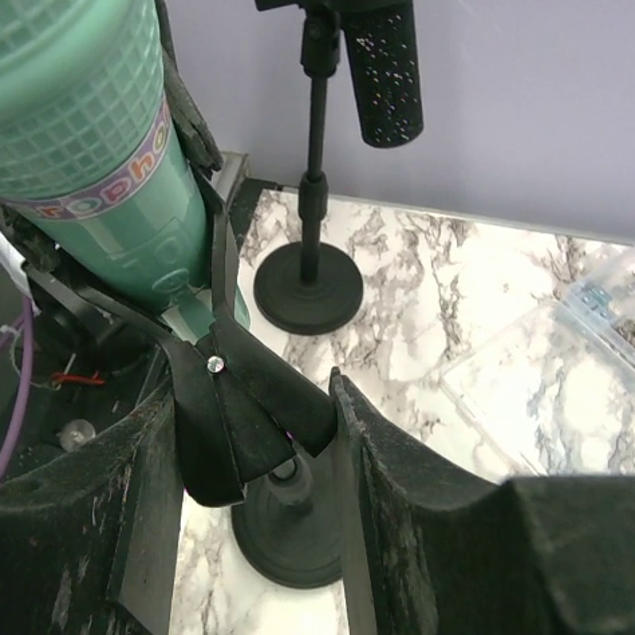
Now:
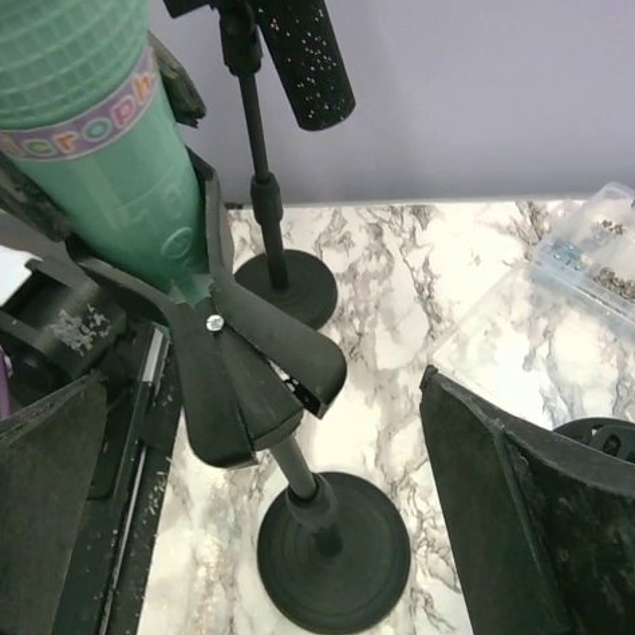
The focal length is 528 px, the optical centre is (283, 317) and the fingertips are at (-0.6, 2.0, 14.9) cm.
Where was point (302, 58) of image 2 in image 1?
[381, 77]
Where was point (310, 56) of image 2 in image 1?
[388, 77]
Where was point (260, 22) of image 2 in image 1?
[346, 31]
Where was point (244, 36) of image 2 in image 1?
[326, 40]
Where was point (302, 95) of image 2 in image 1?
[372, 112]
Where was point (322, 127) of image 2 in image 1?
[386, 145]
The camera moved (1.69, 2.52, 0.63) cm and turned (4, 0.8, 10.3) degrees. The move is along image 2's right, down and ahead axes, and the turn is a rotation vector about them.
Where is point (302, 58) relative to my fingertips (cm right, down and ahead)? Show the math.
In image 1: (381, 77)
Lens distortion: small
Without the rotation = (381, 77) rotated by (-4, -0.8, -10.3) degrees = (331, 108)
Shift in y = 108 - 58 = 50 px
Pixels from centre = 108 - 317 = -209 px
Depth = (focal length * move down - pixels from centre * move ahead) / shift = (528 * 2.52 - (-209) * 0.63) / 50 = (1330.56 - (-131.67)) / 50 = 1462.23 / 50 = 29.2 cm
Right of the camera ~ 1.0 cm
Down from the camera ~ -14.5 cm
From the fingertips = (right, down, depth) - fingertips = (1.0, -14.5, 29.2) - (-0.6, 2.0, 14.9) = (1.6, -16.5, 14.3) cm
Is that point where the fingertips would close? no
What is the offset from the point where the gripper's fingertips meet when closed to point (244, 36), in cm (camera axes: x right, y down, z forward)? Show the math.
In image 1: (326, 40)
Lens distortion: small
Without the rotation = (326, 40) rotated by (-4, -0.8, -10.3) degrees = (272, 83)
Shift in y = 83 - 36 = 47 px
Pixels from centre = 83 - 317 = -234 px
Depth = (focal length * move down - pixels from centre * move ahead) / shift = (528 * 2.52 - (-234) * 0.63) / 47 = (1330.56 - (-147.42)) / 47 = 1477.98 / 47 = 31.4 cm
Right of the camera ~ -2.4 cm
Down from the camera ~ -16.8 cm
From the fingertips = (right, down, depth) - fingertips = (-2.4, -16.8, 31.4) - (-0.6, 2.0, 14.9) = (-1.8, -18.8, 16.5) cm
Is that point where the fingertips would close? no
